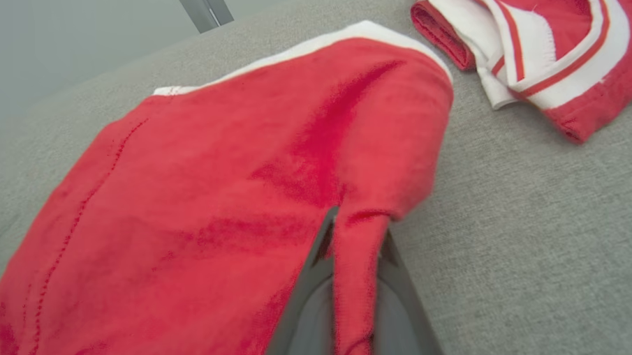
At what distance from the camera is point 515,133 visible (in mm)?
148

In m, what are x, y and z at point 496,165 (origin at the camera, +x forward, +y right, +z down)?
(0.141, 0.077, -0.005)

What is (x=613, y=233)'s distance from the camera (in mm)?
112

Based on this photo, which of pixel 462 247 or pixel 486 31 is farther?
pixel 486 31

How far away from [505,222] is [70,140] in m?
0.299

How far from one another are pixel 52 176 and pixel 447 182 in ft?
0.839

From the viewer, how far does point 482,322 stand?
0.111 metres

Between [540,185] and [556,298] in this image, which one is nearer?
[556,298]

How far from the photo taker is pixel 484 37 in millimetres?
164

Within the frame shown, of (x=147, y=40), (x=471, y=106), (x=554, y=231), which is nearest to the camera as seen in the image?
(x=554, y=231)

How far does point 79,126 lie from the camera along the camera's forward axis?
0.936ft

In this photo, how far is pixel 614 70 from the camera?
13.2 cm

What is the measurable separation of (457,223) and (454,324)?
1.51 inches

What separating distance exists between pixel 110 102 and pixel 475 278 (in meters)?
0.303

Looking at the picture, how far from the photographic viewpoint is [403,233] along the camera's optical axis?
13.7 cm

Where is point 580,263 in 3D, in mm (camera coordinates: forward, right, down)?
(110, 91, 30)

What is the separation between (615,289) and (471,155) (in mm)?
71

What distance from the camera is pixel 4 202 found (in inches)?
9.65

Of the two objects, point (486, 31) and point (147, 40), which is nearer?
point (486, 31)

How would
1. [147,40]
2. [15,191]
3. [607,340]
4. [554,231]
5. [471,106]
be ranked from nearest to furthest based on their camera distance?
[607,340] < [554,231] < [471,106] < [15,191] < [147,40]

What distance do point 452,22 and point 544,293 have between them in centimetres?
14.1

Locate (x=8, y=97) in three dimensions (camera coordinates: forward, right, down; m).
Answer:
(0.696, -0.598, -0.155)

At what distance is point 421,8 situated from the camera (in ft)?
0.704
